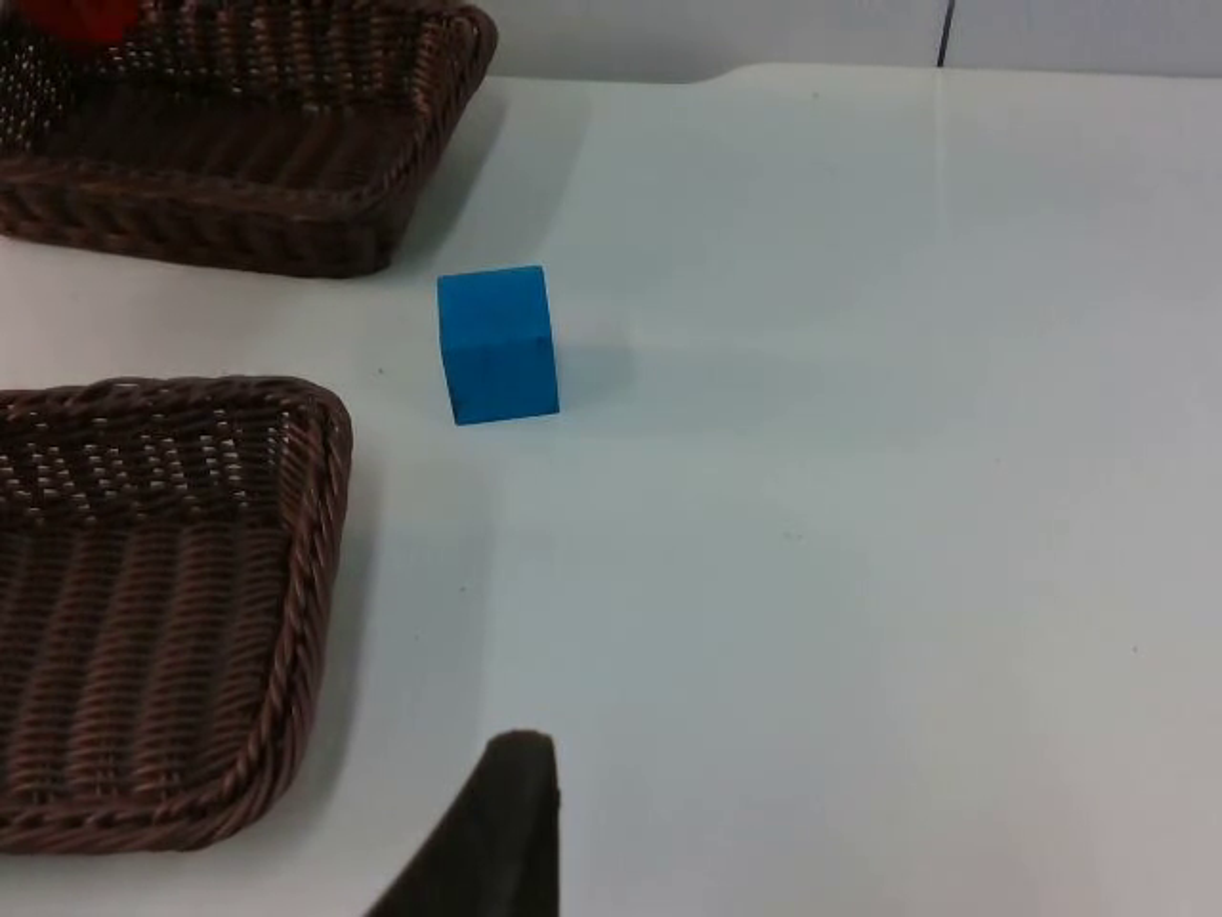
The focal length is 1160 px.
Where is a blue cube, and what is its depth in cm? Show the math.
Position in the image: (499, 342)
Endpoints: (488, 270), (506, 419)
Size in the image = √((506 − 488)² + (419 − 270)²) = 150 px
True size ≈ 6.8 cm
Distance from the camera = focal length × true size / size in the image = 1160 × 6.8 / 150 = 52.6 cm
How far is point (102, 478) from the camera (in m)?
0.479
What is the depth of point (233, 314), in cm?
59.1
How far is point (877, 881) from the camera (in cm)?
39.1
